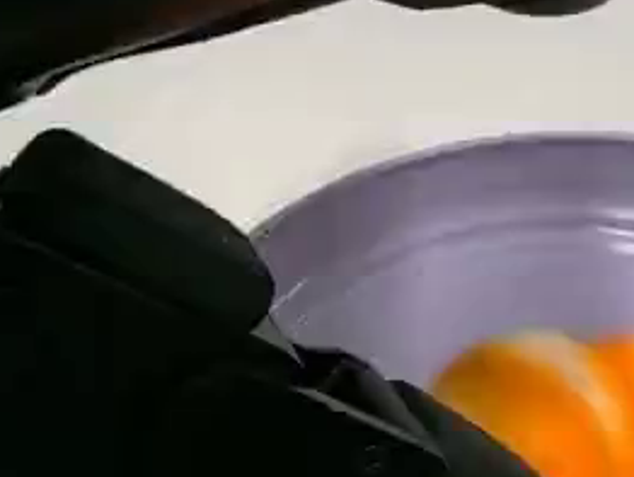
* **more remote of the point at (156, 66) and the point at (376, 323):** The point at (156, 66)
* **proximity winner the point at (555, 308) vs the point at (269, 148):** The point at (555, 308)
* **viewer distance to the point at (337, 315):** 23 cm
